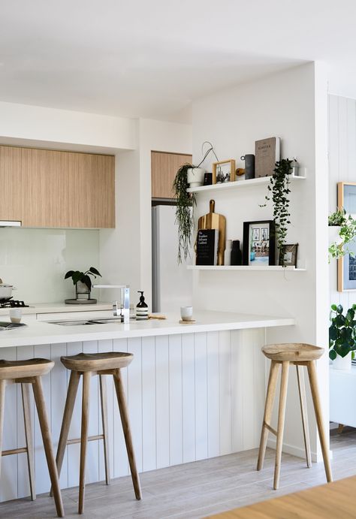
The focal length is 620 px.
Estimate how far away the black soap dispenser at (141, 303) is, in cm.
401.6
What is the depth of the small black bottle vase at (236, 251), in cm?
445.1
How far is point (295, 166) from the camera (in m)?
3.980
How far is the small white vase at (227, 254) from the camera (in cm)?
454.3
